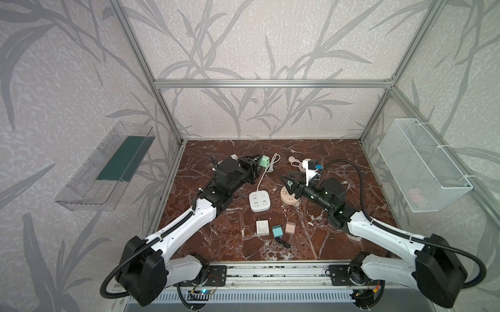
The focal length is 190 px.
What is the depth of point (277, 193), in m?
0.993
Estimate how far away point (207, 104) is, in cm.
107.9
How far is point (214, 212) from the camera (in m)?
0.552
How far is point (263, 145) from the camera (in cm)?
121.9
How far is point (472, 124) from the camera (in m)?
0.627
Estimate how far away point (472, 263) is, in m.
0.627
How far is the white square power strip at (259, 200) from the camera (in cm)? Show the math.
Real span ~ 10.1 cm
Edges: (249, 202), (269, 199)
Span in the image = sqrt((269 - 249)**2 + (202 - 199)**2) = 20 px
Depth = focal length * real span / span in the image = 190 * 10.1 / 20 = 96.0 cm
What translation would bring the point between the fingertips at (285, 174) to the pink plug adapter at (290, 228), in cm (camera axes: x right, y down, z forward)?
3.6, 25.4, 10.9
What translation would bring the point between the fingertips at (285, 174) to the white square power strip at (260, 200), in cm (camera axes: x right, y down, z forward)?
-10.2, 14.8, 18.1
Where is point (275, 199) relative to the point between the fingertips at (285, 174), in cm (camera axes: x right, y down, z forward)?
-2.5, 15.0, 21.6
